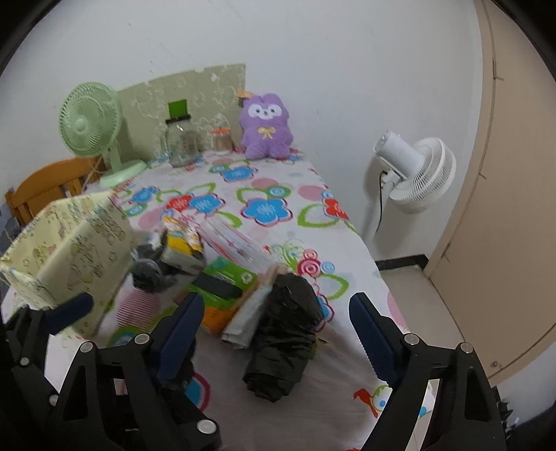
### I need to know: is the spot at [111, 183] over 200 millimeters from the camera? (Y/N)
Y

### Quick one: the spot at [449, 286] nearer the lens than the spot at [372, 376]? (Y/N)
N

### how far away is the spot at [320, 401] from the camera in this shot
128 millimeters

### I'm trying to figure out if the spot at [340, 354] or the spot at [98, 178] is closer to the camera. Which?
the spot at [340, 354]

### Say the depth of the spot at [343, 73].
515 millimeters

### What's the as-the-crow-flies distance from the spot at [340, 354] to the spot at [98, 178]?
844 millimeters

